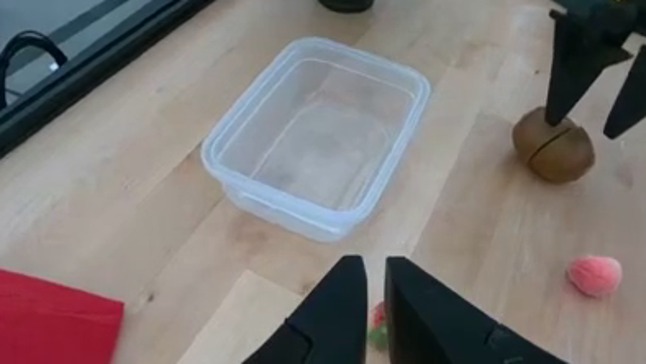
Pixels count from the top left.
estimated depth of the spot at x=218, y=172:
33.7 centimetres
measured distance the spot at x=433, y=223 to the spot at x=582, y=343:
12.5 centimetres
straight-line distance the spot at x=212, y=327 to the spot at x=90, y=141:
18.6 centimetres
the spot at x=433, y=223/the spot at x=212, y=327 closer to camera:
the spot at x=212, y=327
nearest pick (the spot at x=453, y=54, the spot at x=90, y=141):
the spot at x=90, y=141
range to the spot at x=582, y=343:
33.7 centimetres
